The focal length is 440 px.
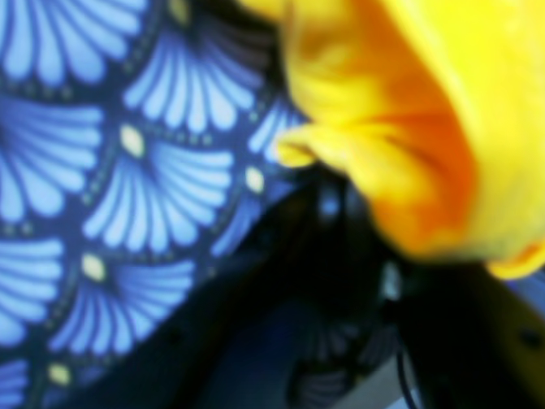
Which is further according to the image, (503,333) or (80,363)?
(80,363)

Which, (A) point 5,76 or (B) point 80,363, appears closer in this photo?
(A) point 5,76

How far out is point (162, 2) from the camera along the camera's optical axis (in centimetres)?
7.9

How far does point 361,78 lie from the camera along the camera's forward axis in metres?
0.08

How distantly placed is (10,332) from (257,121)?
6.3cm

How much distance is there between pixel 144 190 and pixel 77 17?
0.03m

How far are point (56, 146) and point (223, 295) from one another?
4.0cm

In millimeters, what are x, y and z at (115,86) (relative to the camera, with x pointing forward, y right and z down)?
(83, -26, -21)

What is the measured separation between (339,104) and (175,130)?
0.104ft

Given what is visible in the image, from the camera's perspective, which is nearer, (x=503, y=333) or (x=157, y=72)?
(x=503, y=333)

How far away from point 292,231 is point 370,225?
0.056 feet

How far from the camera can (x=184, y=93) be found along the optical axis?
0.282 ft

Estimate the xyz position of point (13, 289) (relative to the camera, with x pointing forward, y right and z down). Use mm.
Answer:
(93, -48, 16)

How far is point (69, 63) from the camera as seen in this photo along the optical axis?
80 millimetres

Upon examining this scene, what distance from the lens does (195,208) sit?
9.5 cm

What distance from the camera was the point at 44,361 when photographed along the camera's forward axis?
10.1cm

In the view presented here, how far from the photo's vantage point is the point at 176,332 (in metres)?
0.07

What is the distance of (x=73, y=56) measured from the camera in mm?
79

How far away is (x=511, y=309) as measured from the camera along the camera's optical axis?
0.07m

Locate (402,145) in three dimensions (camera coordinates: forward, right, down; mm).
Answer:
(81, 25, -11)
